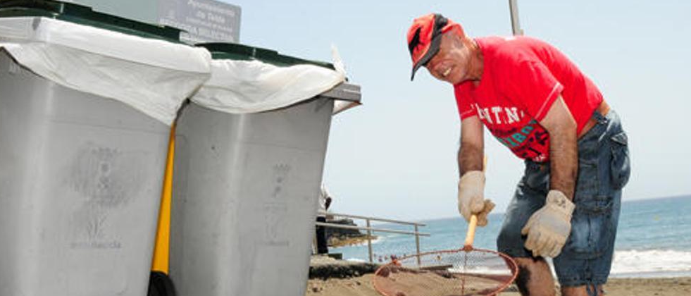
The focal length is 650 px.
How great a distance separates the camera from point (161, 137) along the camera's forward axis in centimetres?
246

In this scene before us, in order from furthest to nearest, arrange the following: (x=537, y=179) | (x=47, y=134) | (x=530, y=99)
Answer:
(x=537, y=179)
(x=530, y=99)
(x=47, y=134)

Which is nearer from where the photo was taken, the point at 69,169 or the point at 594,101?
the point at 69,169

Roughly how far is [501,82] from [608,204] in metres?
0.72

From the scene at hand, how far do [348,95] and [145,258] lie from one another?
1123mm

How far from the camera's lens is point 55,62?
2160 mm

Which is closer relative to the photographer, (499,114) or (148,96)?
(148,96)

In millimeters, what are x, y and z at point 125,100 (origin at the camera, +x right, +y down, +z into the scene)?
(-761, -164, 2309)

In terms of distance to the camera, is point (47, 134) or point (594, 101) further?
point (594, 101)

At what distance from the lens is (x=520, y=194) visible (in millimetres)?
3241

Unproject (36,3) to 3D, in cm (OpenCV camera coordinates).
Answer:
(-109, -51, 238)

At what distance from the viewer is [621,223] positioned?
74.1 m

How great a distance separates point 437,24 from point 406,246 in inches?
2828

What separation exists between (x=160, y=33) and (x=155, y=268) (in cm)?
109

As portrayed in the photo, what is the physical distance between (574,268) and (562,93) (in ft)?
2.53

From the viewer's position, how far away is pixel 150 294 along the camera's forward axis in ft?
9.77

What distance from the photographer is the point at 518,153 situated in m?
3.15

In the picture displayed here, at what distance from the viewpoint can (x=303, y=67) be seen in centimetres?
270

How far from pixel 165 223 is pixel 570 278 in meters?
1.82

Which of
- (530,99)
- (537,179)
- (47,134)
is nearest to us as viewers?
(47,134)

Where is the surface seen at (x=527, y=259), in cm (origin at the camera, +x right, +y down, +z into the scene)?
(89, 55, 312)

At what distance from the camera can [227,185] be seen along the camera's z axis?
105 inches

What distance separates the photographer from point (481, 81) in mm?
2905
